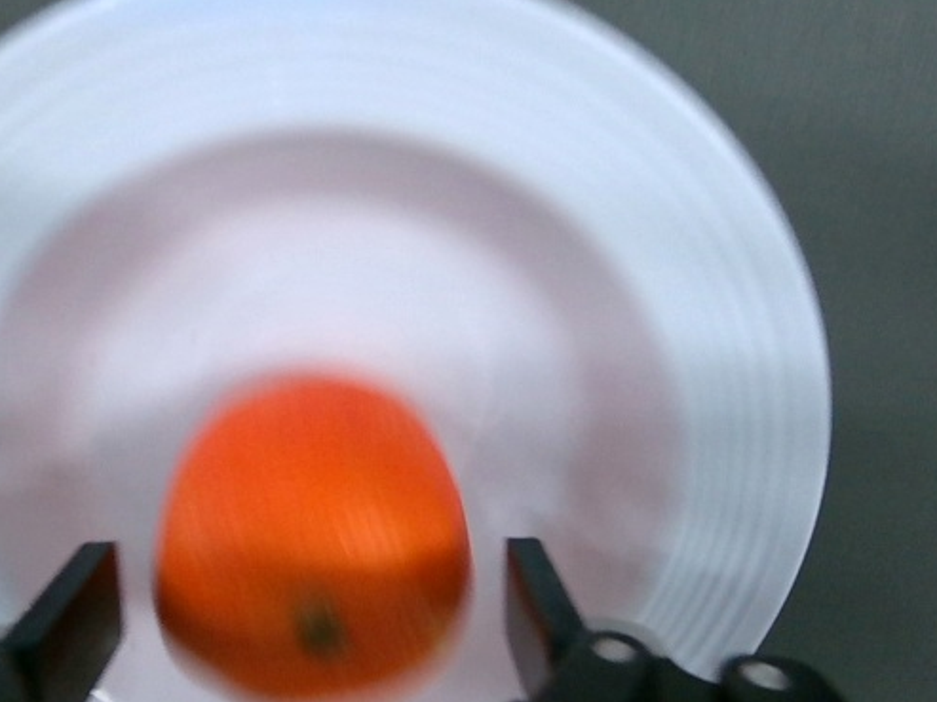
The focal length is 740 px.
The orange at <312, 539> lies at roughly 136 mm from the camera.
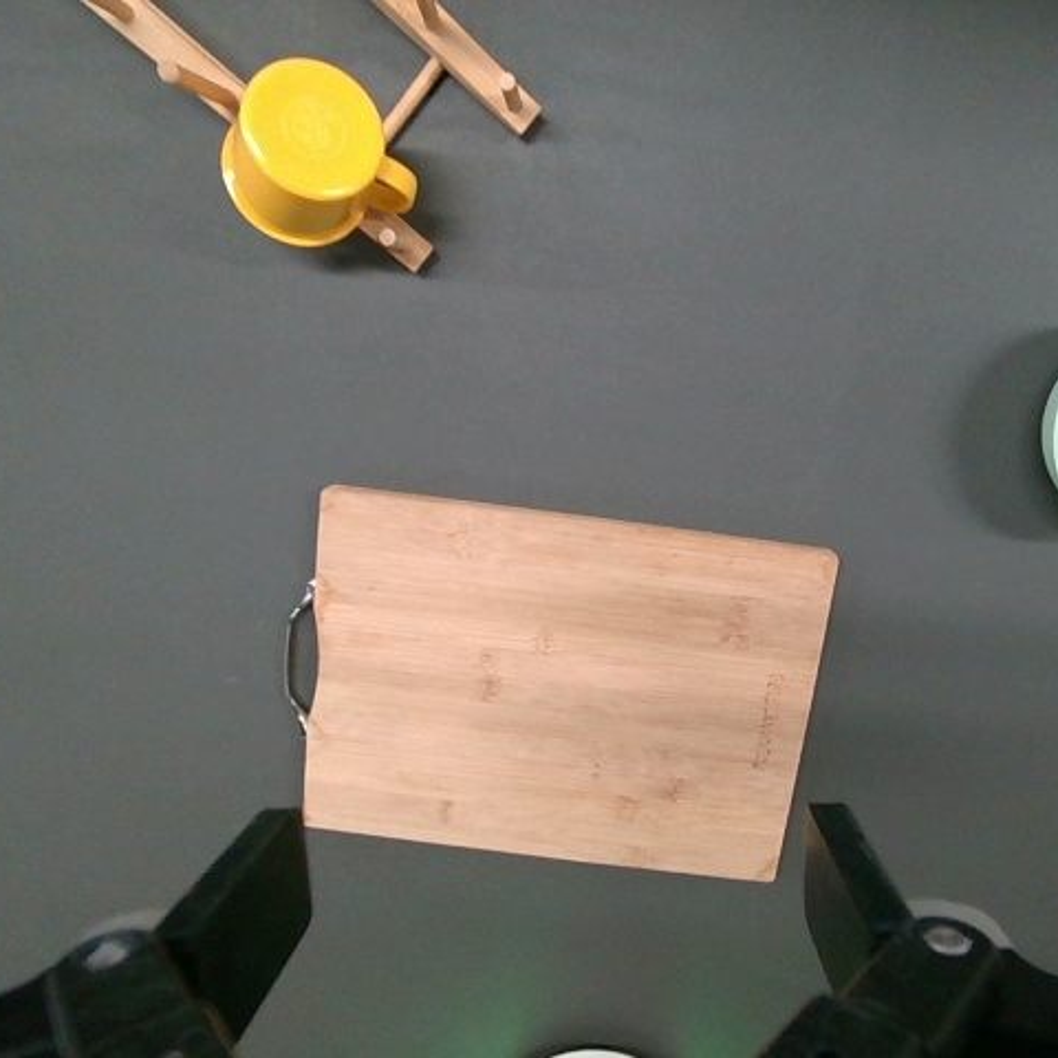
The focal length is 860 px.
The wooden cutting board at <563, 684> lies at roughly 560 mm from the camera.
